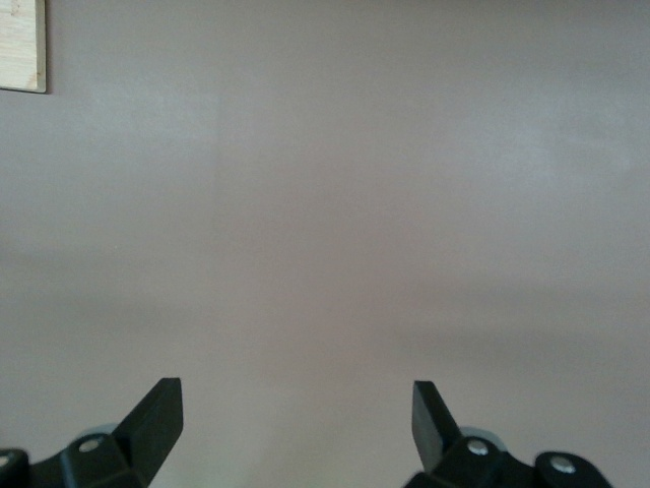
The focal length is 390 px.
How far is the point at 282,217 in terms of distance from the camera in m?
0.556

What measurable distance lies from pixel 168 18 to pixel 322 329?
18.72 inches

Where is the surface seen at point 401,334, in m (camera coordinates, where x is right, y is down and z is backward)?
(0.110, 0.132, -0.582)

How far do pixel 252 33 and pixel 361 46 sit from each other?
0.476ft

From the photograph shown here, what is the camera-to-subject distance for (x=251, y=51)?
20.51 inches

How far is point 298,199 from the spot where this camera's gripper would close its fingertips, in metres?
0.409

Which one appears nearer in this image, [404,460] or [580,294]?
[580,294]

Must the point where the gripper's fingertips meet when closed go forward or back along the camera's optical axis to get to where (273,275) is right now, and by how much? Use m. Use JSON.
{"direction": "forward", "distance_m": 0.406}

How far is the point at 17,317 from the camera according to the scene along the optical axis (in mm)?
583

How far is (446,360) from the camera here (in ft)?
1.926

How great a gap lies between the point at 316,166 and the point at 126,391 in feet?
1.476

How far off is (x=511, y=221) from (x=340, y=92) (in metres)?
0.298

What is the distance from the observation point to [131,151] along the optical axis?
1.784 feet

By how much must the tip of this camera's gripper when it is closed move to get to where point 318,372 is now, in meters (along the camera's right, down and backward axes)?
(-0.003, 0.132, -0.429)

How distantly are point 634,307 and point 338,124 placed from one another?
50.6 cm

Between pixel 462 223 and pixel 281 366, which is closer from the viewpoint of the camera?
pixel 462 223

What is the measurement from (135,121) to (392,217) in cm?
37.9

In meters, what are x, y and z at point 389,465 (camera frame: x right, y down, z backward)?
(0.098, 0.346, -0.616)

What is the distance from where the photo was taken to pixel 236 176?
548mm

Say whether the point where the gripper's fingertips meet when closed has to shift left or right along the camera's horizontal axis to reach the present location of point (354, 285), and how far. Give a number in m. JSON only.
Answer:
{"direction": "right", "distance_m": 0.050}

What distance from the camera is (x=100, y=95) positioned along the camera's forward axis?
1.745 ft

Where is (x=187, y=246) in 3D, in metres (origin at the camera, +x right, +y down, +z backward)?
(-0.201, 0.001, -0.564)

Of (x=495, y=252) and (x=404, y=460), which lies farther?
(x=404, y=460)

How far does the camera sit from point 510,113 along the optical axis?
0.530 meters

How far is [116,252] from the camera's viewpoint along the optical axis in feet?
1.859
